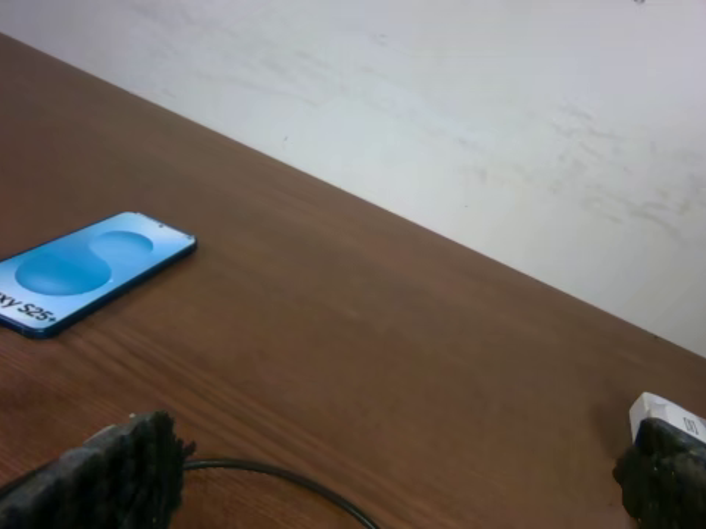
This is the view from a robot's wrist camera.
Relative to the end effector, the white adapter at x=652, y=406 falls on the right.
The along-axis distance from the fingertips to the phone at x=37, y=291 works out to 20 centimetres.
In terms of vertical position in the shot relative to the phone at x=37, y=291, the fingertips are further down.
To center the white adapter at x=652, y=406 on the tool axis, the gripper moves 20 centimetres right and 20 centimetres down.
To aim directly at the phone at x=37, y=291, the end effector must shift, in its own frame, down.
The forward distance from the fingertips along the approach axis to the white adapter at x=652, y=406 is 23 centimetres.
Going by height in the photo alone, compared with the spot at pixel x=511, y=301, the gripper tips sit lower.
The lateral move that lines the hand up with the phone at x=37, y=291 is 25 centimetres left.
